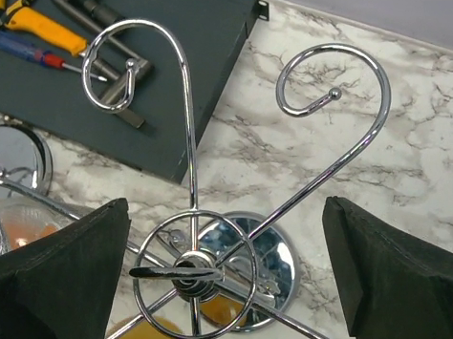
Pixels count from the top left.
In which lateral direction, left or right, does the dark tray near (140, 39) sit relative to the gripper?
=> left
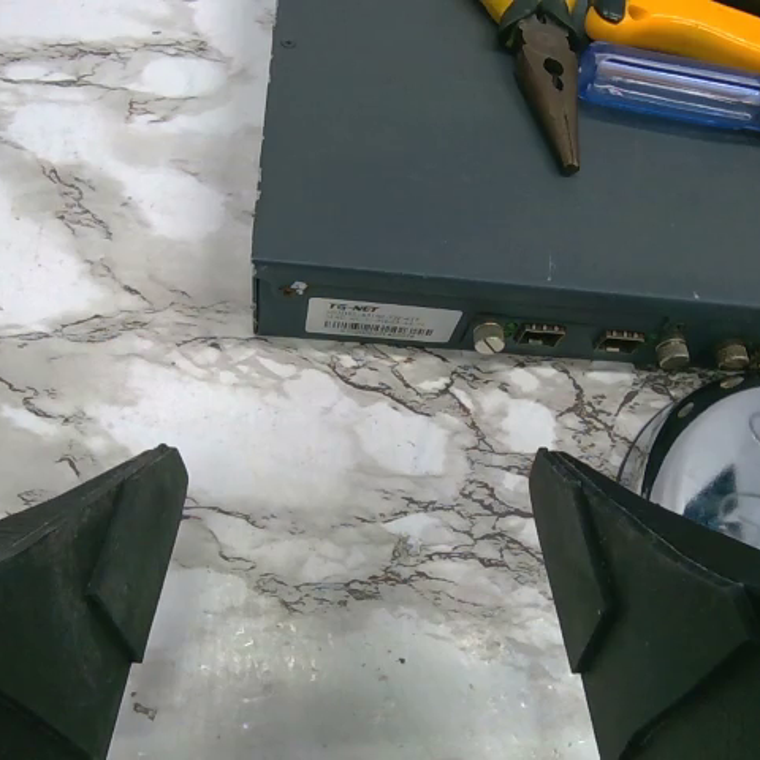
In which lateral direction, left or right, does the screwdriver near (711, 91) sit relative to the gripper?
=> right
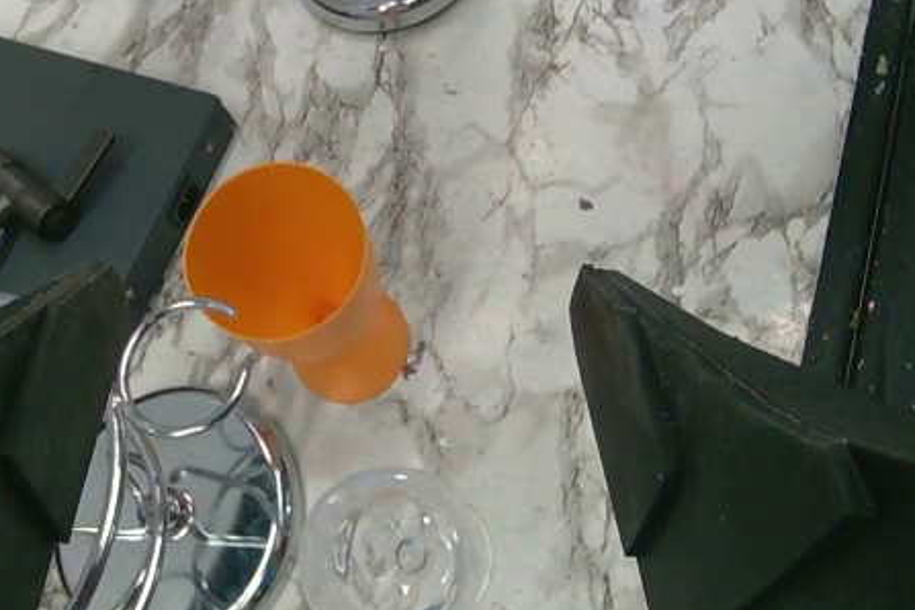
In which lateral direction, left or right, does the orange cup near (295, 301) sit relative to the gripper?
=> left
